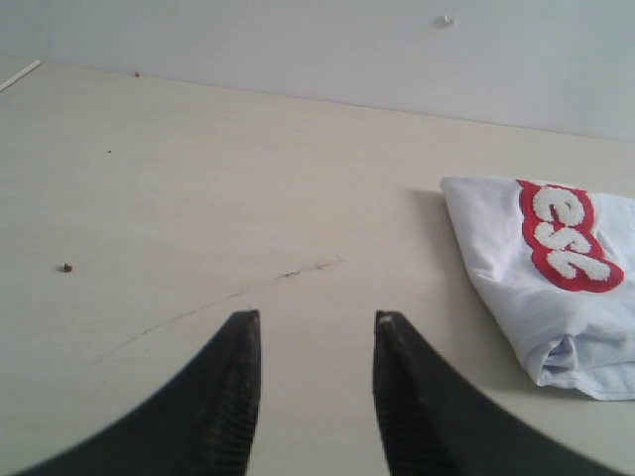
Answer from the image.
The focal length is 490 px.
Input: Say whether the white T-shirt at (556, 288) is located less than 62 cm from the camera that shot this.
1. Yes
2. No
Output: 1.
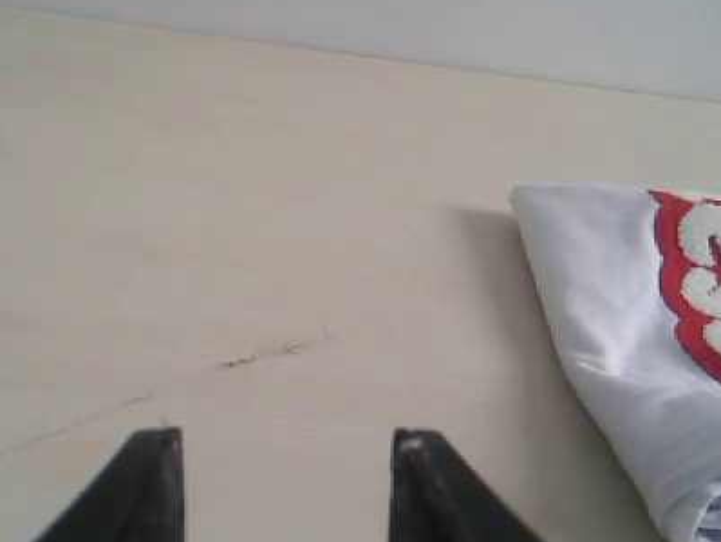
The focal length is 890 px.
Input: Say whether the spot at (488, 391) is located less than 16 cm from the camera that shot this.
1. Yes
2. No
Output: 2.
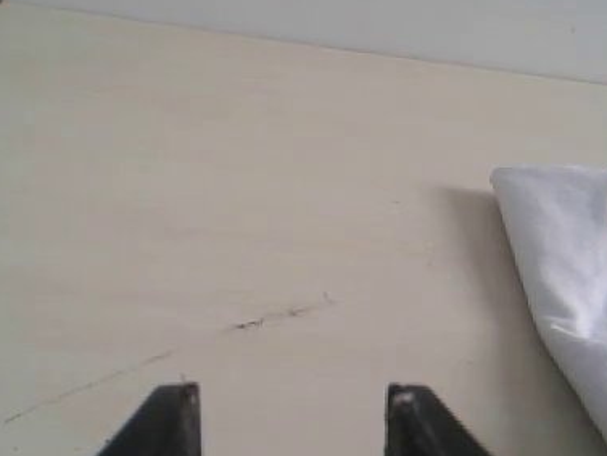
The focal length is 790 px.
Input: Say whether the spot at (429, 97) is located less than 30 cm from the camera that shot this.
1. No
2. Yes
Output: 1.
